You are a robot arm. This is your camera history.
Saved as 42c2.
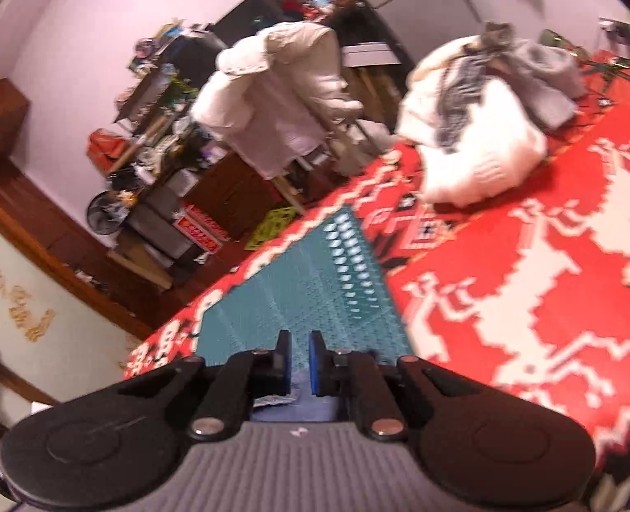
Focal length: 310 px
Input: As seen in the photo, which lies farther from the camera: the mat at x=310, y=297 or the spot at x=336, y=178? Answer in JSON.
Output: {"answer": "spot at x=336, y=178"}
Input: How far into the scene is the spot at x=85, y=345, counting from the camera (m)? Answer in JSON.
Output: {"answer_m": 1.292}
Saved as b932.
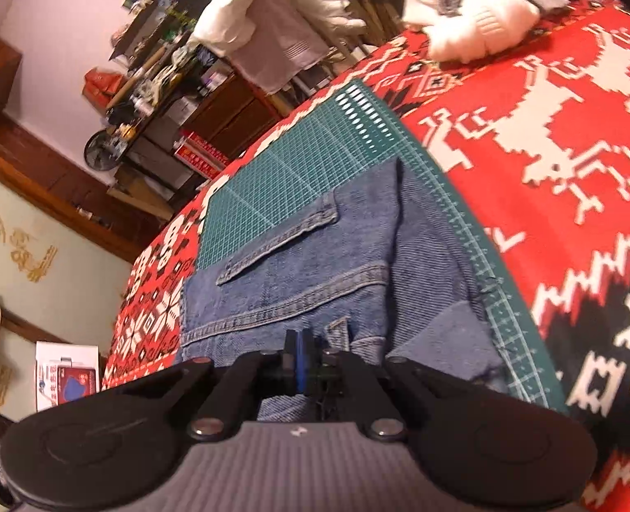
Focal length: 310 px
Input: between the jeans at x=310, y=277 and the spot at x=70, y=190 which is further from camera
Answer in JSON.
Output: {"answer": "spot at x=70, y=190"}
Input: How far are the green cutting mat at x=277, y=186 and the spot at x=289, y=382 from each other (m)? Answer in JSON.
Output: {"answer_m": 0.269}
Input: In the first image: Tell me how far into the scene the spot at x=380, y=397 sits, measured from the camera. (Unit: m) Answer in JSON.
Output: {"answer_m": 0.064}
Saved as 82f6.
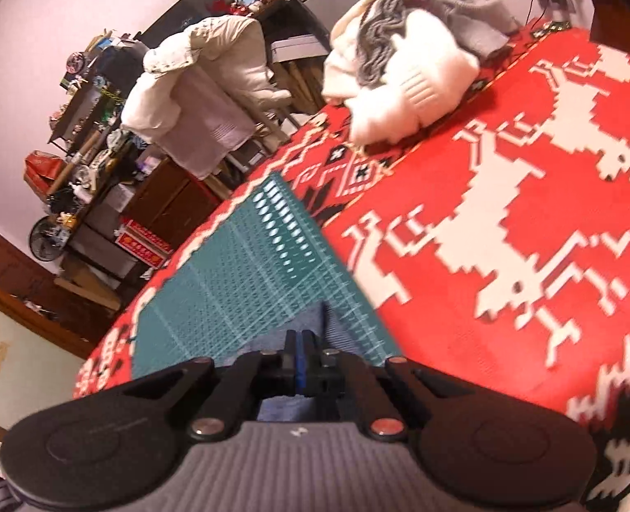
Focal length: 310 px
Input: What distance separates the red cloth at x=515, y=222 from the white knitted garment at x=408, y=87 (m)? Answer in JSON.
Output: {"answer_m": 0.118}
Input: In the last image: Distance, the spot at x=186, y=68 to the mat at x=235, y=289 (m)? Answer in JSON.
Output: {"answer_m": 0.746}
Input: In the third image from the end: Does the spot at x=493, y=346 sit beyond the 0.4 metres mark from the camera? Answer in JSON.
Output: {"answer": false}
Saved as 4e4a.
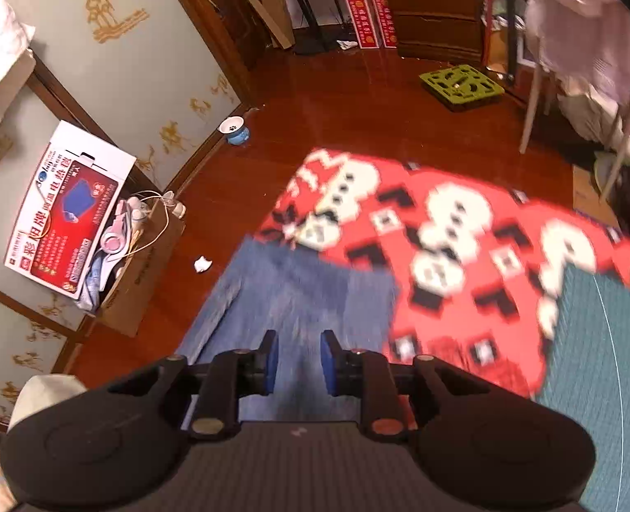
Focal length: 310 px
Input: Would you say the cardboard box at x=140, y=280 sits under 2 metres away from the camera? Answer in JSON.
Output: {"answer": true}
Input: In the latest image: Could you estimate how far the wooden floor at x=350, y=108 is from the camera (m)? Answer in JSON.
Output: {"answer_m": 1.202}
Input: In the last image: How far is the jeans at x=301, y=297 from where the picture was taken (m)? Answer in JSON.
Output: {"answer_m": 0.241}
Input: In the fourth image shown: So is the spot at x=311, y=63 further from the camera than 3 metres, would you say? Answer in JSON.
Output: {"answer": false}
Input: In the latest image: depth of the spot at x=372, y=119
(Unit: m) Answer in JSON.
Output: {"answer_m": 1.125}
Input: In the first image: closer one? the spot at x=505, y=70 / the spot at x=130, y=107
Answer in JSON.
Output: {"answer": "spot at x=505, y=70"}
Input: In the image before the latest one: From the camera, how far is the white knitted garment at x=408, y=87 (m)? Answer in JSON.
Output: {"answer_m": 0.185}
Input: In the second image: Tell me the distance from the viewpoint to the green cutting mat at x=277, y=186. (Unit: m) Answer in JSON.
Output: {"answer_m": 0.329}
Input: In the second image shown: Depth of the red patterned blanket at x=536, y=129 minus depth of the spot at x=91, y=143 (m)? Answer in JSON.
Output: {"answer_m": -1.612}
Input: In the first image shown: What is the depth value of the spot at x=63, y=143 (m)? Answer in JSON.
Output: {"answer_m": 1.695}
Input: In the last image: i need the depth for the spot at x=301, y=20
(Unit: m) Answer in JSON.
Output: {"answer_m": 1.631}
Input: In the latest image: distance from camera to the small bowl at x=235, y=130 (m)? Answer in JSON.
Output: {"answer_m": 1.275}
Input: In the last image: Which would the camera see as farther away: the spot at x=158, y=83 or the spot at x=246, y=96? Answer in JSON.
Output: {"answer": "spot at x=246, y=96"}
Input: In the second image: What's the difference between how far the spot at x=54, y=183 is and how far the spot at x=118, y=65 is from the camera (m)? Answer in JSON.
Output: {"answer_m": 0.254}
